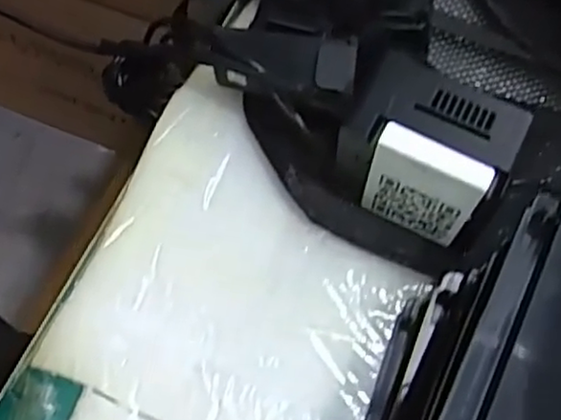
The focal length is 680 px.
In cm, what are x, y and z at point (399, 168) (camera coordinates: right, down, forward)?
(5.3, -1.8, 30.1)

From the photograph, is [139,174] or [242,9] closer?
[139,174]

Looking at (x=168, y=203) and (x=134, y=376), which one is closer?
(x=134, y=376)

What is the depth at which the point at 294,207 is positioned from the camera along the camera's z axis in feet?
1.168

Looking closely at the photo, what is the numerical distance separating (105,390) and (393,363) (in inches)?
5.45

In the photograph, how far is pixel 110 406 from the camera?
1.047 ft

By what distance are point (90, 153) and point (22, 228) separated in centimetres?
18.1

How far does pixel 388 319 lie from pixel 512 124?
11.1 cm

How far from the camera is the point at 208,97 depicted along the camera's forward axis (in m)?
0.387

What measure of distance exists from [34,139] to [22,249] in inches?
8.66

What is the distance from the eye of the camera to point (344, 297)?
1.110ft

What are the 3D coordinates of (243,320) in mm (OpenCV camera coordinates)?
(-18, 55, 336)

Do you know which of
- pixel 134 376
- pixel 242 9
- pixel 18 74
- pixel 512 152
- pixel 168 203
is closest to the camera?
pixel 512 152

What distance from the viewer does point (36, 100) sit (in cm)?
111.9

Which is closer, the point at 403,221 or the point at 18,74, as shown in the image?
the point at 403,221

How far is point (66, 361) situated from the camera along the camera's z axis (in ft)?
1.079

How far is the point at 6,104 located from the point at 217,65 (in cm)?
93.9

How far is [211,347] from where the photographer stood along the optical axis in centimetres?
33.0

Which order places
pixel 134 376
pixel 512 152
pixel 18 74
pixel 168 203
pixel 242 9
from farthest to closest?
1. pixel 18 74
2. pixel 242 9
3. pixel 168 203
4. pixel 134 376
5. pixel 512 152

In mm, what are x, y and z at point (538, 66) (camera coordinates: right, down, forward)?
(146, -81, 384)

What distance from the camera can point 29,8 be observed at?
85.6 centimetres

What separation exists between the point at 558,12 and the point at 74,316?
0.304 metres

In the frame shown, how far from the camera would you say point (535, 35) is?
384 millimetres
